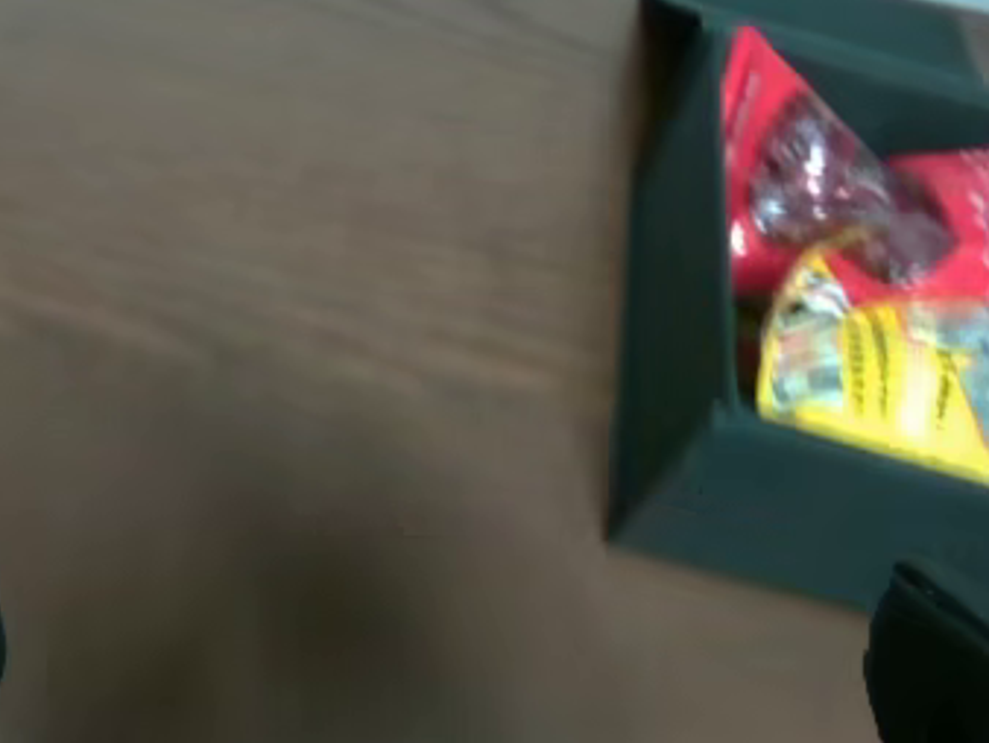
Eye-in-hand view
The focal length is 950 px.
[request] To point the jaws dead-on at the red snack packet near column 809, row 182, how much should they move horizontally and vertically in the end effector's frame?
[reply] 5.2 inches right, then 1.8 inches down.
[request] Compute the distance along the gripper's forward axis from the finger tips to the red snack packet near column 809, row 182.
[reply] Roughly 9.5 inches.
